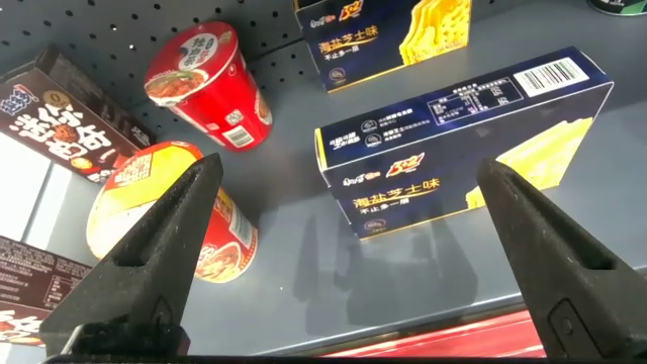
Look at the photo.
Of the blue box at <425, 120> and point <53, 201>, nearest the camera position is the blue box at <425, 120>.
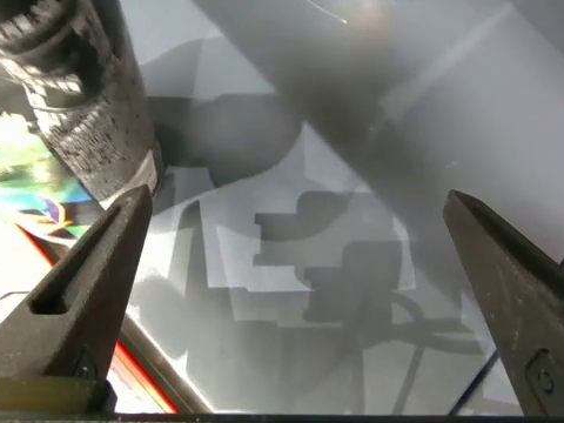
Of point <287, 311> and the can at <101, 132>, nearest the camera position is the can at <101, 132>.
